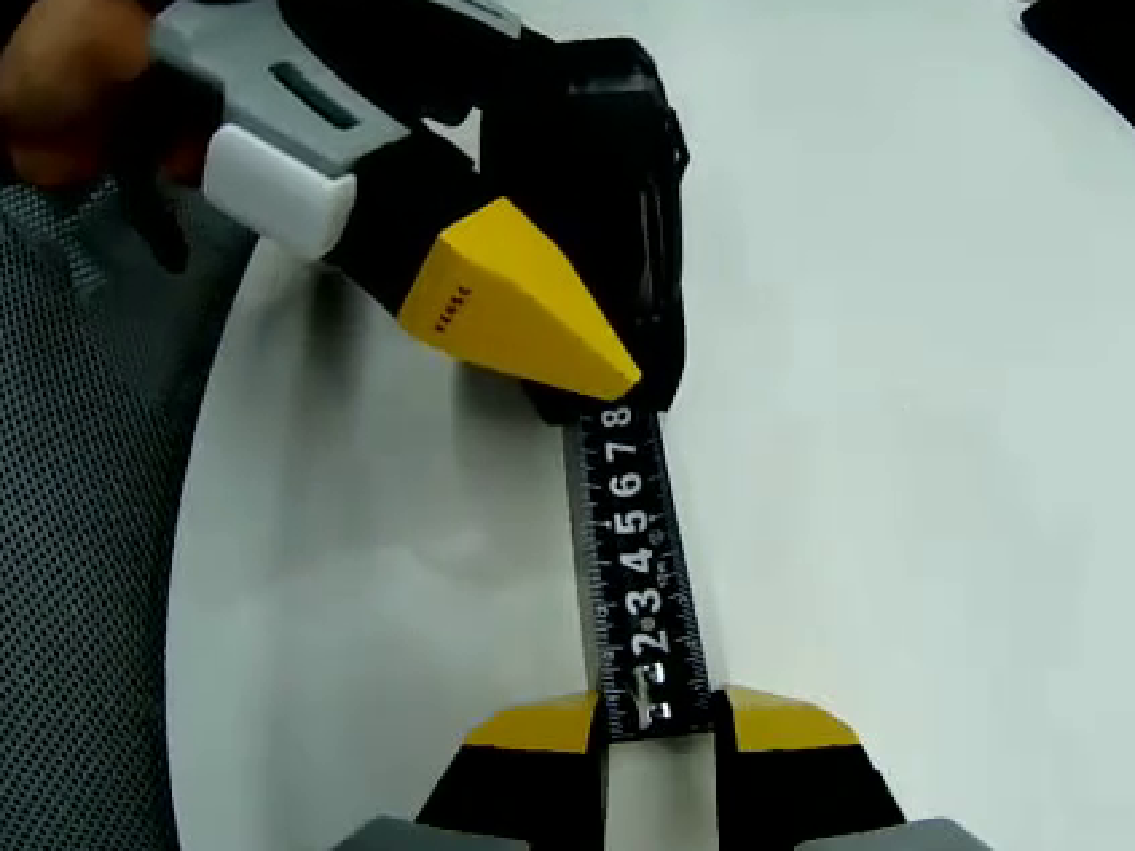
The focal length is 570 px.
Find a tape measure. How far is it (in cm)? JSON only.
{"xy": [631, 565], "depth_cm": 12.7}
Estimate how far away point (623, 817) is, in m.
0.110
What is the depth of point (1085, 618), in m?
0.123
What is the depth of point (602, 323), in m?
0.115
